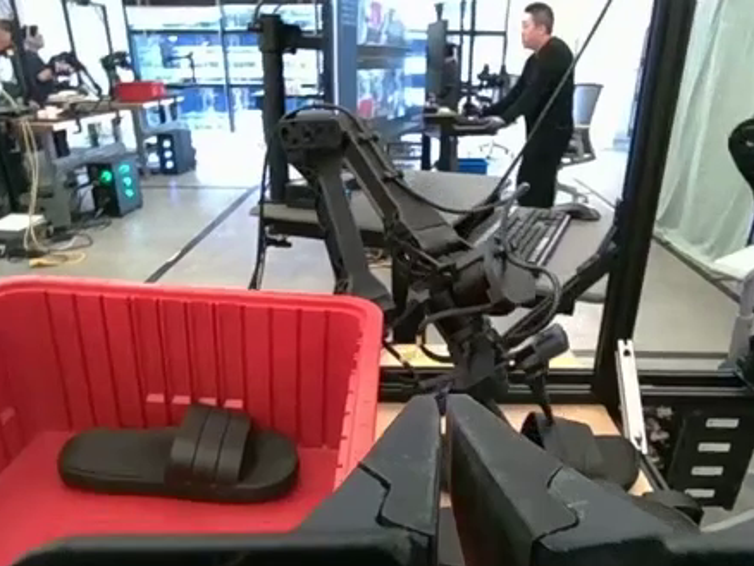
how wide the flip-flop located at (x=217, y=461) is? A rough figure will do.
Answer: Approx. 8 cm.
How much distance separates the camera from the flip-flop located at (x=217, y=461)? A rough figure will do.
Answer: Approx. 60 cm.
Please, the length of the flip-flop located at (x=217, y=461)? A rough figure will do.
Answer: Approx. 26 cm.
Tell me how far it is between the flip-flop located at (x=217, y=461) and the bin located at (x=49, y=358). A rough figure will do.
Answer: Approx. 25 cm.
